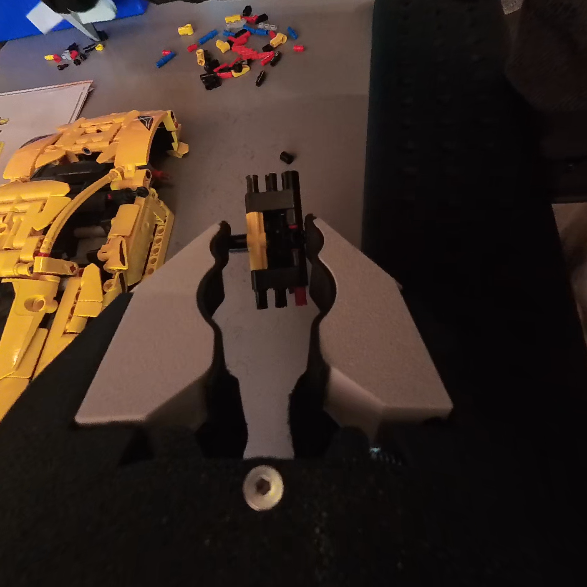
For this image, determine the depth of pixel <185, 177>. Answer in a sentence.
The camera is 0.258 m from pixel <185, 177>.
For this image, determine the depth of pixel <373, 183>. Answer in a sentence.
The camera is 0.210 m from pixel <373, 183>.
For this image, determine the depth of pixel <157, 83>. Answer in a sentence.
The camera is 0.313 m from pixel <157, 83>.
